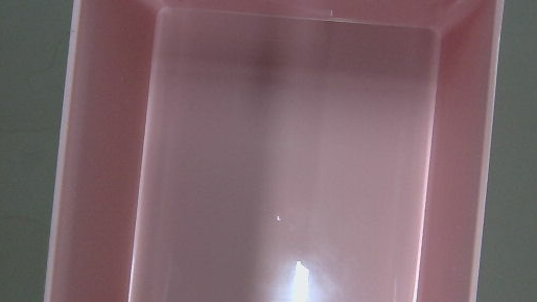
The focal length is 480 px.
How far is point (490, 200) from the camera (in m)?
0.362
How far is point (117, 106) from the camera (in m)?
0.334
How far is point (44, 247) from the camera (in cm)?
38.7
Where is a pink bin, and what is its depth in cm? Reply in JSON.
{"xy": [276, 129], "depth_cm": 37.1}
